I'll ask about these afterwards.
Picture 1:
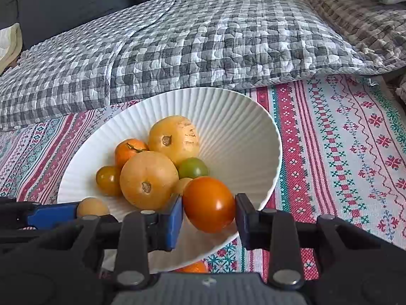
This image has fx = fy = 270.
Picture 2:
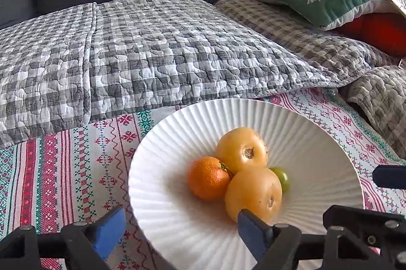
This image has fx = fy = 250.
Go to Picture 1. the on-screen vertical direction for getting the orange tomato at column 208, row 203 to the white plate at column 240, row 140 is up
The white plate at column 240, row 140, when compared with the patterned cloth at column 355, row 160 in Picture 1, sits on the left.
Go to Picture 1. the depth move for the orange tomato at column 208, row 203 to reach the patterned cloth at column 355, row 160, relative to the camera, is farther
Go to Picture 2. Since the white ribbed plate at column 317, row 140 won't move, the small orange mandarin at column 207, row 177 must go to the right in the image to meet it.
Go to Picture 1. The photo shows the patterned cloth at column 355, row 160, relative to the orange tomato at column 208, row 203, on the right.
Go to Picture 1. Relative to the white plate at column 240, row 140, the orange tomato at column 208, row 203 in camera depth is closer.
